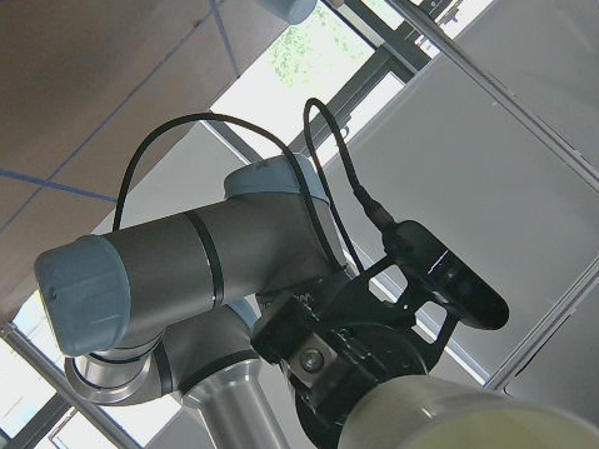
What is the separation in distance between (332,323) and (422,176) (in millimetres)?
2338

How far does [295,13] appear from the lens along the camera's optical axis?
0.767 metres

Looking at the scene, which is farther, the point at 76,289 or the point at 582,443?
the point at 76,289

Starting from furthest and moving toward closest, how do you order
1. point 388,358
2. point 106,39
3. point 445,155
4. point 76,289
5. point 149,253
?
1. point 445,155
2. point 106,39
3. point 149,253
4. point 76,289
5. point 388,358

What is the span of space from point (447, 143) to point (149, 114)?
181.1cm

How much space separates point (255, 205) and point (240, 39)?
792 millimetres

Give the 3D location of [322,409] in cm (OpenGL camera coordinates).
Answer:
(1.0, -8.0, -25.2)

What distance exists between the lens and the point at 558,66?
2732 millimetres

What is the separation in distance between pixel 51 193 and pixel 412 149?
1.891 m

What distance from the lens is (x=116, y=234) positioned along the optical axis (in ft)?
1.364

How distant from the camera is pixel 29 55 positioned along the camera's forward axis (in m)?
0.656

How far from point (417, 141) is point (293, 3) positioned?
1.944 metres

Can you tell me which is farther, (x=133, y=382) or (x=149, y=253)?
(x=133, y=382)

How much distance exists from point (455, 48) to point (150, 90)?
2.357ft

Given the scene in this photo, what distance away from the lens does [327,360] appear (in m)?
0.255

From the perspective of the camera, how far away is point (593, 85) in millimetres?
2741

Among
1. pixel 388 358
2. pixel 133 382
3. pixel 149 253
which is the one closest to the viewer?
pixel 388 358

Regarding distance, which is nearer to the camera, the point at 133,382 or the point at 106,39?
the point at 133,382

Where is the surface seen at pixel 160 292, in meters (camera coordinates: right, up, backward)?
(-0.097, -0.047, -0.409)

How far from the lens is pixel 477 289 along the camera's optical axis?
13.50 inches

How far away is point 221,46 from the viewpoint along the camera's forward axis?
1115 mm

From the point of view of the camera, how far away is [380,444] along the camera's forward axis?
16.4 centimetres

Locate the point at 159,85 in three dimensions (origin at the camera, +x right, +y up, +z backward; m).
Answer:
(-0.244, 0.242, -1.013)
